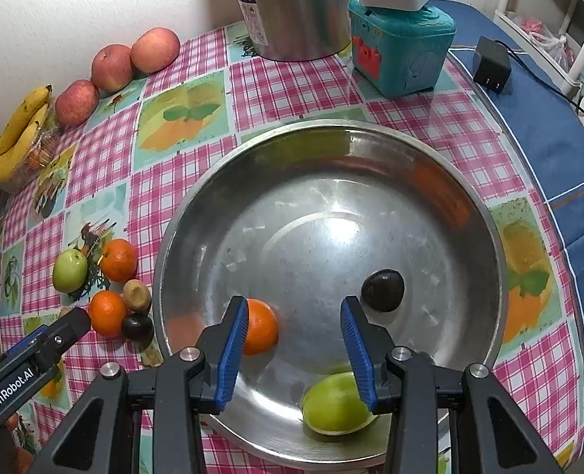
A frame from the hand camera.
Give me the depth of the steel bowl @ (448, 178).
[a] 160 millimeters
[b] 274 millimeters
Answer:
[a] 160 millimeters
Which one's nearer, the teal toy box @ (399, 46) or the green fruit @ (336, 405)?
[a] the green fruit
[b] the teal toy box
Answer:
[a] the green fruit
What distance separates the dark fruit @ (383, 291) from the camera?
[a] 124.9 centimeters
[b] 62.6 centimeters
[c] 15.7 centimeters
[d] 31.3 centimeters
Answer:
[c] 15.7 centimeters
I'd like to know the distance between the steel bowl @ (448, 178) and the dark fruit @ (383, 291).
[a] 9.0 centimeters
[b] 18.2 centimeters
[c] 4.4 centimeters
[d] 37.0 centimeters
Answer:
[a] 9.0 centimeters
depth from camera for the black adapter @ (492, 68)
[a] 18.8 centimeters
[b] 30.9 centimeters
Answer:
[a] 18.8 centimeters
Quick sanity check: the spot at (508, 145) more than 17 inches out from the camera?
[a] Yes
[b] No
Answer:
[b] No
